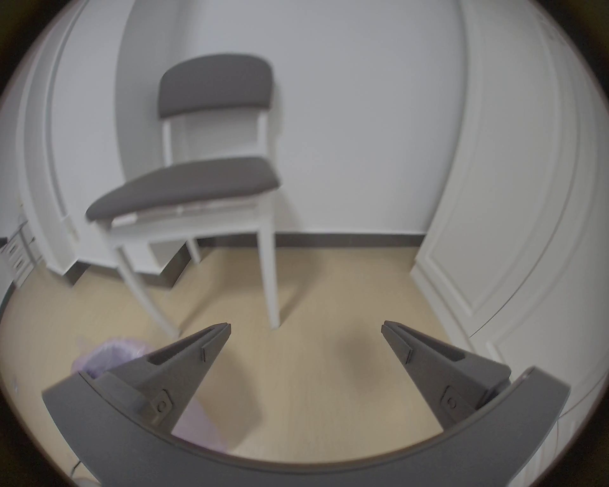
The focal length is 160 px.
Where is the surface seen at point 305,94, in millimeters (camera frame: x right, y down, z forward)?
(6, -523, 453)

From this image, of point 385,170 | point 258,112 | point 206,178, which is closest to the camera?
point 206,178

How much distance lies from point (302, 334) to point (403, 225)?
2.431 feet

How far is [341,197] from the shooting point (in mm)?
697

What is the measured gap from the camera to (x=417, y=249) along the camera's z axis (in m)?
0.875

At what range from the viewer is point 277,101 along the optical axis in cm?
46.2

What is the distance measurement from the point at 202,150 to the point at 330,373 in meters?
0.880

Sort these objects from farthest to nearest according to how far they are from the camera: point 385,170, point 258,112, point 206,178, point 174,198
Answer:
point 385,170 → point 258,112 → point 206,178 → point 174,198

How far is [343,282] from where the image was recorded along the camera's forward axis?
65.9 centimetres

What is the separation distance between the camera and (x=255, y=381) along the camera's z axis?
34.1 cm

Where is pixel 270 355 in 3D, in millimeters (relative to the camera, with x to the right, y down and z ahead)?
(-97, 317, 407)

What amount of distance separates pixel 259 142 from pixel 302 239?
0.466m

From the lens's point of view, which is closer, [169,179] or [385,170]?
[169,179]

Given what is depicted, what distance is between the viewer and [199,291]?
56.4 centimetres

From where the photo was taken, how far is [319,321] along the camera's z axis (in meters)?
0.509

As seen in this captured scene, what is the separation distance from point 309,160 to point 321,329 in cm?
61.2

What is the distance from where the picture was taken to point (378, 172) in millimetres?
638

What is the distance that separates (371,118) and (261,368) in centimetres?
90.9

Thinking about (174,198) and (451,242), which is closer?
(174,198)

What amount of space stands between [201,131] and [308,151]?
16.72 inches

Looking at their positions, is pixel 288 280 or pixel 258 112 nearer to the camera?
pixel 258 112

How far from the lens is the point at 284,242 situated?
0.799 m

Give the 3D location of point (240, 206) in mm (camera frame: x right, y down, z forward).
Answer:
(-105, -61, 258)
